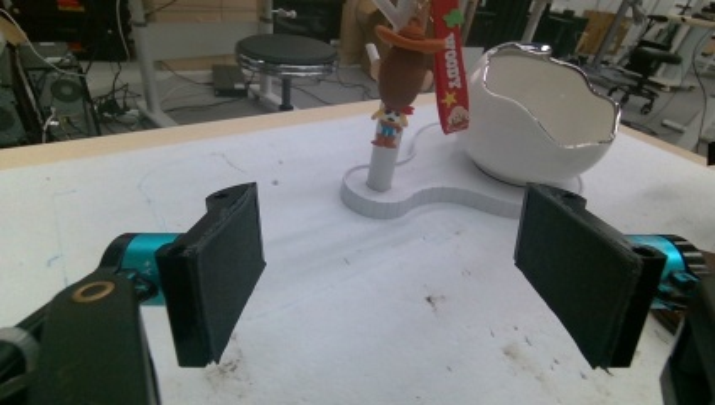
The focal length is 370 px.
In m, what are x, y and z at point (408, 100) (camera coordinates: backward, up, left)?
(-0.217, 0.061, -0.030)

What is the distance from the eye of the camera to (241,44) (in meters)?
1.07

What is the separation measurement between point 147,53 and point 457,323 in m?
1.69

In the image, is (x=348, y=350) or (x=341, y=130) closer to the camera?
(x=348, y=350)

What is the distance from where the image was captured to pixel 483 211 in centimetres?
31.0

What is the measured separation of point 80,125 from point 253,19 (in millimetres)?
874

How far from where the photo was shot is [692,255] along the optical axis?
2.99 inches

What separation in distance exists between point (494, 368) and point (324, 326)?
0.09 meters

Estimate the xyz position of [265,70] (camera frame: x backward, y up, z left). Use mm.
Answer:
(-1017, 369, 257)

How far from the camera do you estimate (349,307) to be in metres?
0.21

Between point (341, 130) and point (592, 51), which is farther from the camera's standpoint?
point (592, 51)

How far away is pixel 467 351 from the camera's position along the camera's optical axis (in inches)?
7.79

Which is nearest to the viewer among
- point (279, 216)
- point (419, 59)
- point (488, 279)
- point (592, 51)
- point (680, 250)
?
point (680, 250)

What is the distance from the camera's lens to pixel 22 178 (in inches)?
10.32

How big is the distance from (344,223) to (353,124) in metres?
0.18

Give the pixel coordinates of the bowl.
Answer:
(540,113)

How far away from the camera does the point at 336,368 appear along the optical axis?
18.0cm

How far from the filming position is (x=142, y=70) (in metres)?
1.50
